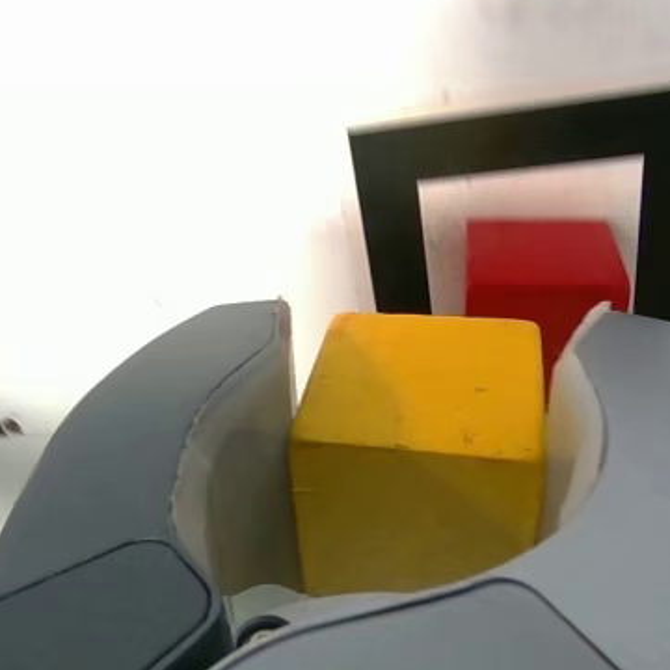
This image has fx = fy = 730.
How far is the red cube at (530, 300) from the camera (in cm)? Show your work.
Actual size ~ 3.9 cm
Endpoints: (466, 300), (628, 300)
Size in the image = 628 - 466 = 162 px
Distance = focal length * actual size / size in the image = 730 * 3.9 / 162 = 17.6 cm
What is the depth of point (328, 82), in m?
0.202
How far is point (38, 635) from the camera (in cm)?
6.8
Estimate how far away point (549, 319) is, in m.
0.185
